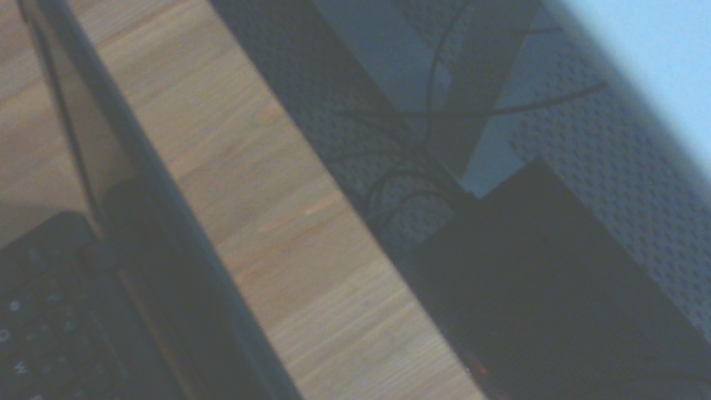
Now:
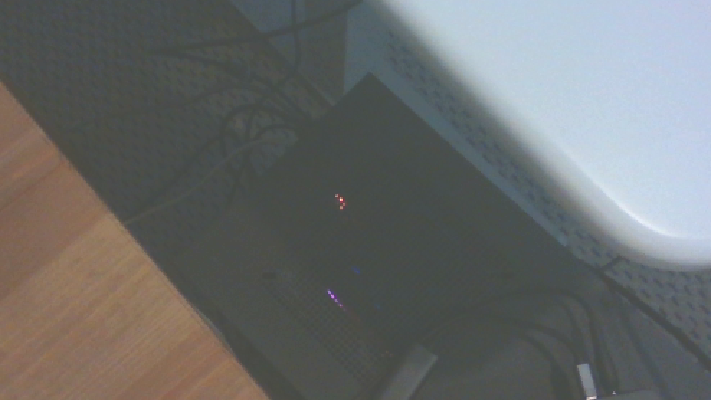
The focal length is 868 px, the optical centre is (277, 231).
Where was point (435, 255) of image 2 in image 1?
[584, 329]
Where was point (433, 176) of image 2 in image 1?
[589, 257]
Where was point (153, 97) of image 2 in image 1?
hidden
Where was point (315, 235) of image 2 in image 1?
[474, 296]
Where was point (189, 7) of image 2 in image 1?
[326, 71]
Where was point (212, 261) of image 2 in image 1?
hidden
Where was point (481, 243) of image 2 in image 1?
[628, 325]
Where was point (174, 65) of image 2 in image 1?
[306, 121]
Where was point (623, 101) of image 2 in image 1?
out of view
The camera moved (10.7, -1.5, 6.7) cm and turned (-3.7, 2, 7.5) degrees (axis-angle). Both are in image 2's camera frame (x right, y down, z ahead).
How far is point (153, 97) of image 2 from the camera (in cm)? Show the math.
Same point in image 1: hidden, so can't triangulate
Depth by eye ≈ 114.8 cm
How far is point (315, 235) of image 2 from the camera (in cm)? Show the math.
Same point in image 1: (474, 296)
Lens distortion: small
With the camera's turn undone = (474, 296) rotated by (3.7, -2, -7.5) degrees = (445, 216)
Shift in x = 445 − 315 = 130 px
Pixels from centre = 445 − 277 = 168 px
Depth = (focal length × move right − pixels from centre × move ahead) / shift = (868 × 10.7 − 168 × 6.7) / 130 = (9287.6 − 1125.6) / 130 = 8162 / 130 = 62.8 cm
